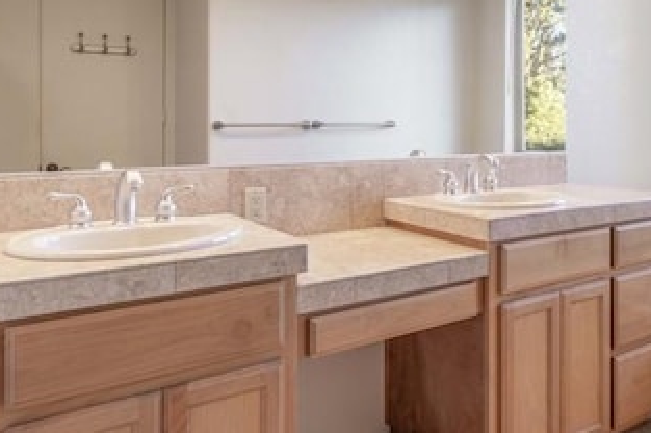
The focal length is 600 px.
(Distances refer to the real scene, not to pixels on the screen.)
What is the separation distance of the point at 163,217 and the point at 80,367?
56 centimetres

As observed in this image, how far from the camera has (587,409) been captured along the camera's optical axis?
2117 millimetres

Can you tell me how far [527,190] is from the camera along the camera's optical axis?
96.4 inches

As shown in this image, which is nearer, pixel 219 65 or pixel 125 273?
pixel 125 273

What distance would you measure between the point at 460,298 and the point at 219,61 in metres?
1.06

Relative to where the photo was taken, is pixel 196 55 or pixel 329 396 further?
pixel 329 396

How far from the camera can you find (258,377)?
1417mm

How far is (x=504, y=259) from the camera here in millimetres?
1828

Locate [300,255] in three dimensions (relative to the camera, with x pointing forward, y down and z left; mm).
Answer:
(1413, 81, 51)

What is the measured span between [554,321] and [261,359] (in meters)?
1.05

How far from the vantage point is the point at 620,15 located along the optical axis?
274 cm

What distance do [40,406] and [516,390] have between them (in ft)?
4.38

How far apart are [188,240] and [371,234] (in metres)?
0.76

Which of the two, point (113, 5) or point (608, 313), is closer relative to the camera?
point (113, 5)

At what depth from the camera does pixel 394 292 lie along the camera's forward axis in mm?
1650

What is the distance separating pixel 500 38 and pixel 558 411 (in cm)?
148

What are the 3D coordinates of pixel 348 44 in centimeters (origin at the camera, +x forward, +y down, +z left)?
(215, -64, -9)

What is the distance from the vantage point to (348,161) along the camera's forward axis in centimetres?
215

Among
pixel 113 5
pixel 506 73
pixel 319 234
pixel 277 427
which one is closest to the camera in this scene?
pixel 277 427

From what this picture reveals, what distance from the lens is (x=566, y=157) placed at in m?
2.67

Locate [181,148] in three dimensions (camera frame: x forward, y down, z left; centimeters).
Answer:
(190, -22, 44)

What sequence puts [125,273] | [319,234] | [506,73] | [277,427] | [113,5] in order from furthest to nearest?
[506,73], [319,234], [113,5], [277,427], [125,273]

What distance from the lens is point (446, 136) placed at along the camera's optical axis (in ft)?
7.82
